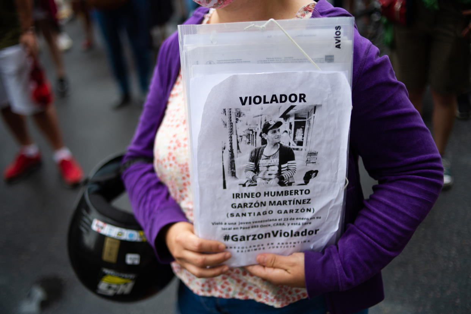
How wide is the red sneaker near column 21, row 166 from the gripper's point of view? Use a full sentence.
The real width of the red sneaker near column 21, row 166 is roughly 0.11 meters.
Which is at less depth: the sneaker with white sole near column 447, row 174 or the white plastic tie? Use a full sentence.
Between the sneaker with white sole near column 447, row 174 and the white plastic tie, the one that comes first in depth is the white plastic tie.
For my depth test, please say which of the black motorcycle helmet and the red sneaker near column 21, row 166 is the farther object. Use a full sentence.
Of the two, the black motorcycle helmet and the red sneaker near column 21, row 166, the farther is the red sneaker.
